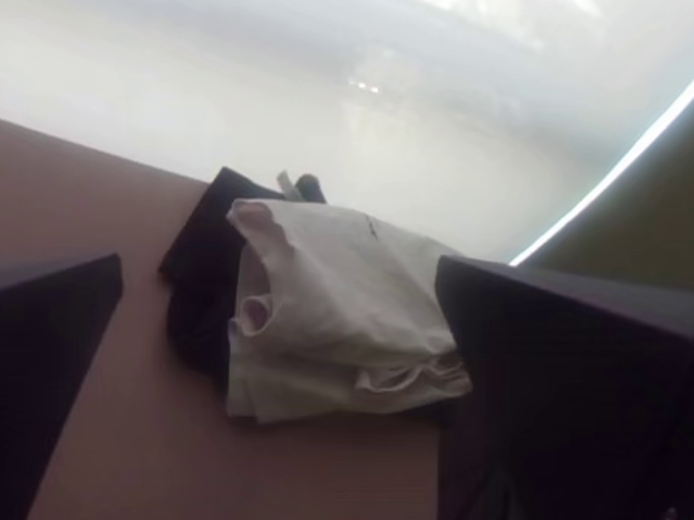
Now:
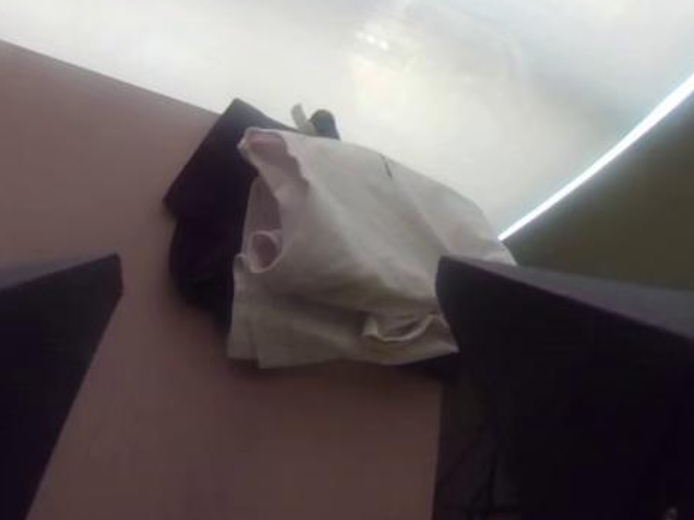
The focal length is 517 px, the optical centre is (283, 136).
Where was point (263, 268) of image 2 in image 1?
[255, 331]
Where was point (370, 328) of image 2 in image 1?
[363, 381]
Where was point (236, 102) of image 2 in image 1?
[224, 171]
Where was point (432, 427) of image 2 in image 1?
[430, 470]
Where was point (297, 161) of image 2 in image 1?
[283, 228]
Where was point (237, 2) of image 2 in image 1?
[220, 72]
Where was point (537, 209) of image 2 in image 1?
[528, 248]
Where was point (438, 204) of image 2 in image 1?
[423, 258]
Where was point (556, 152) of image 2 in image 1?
[542, 193]
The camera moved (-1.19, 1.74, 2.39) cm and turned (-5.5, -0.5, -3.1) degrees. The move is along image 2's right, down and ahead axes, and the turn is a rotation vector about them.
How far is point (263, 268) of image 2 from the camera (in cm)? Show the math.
In image 1: (255, 331)
Lens distortion: too large to triangulate
Depth ~ 41.9 cm
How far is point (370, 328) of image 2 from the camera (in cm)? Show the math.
In image 1: (363, 381)
Lens distortion: too large to triangulate
Depth ~ 43.4 cm
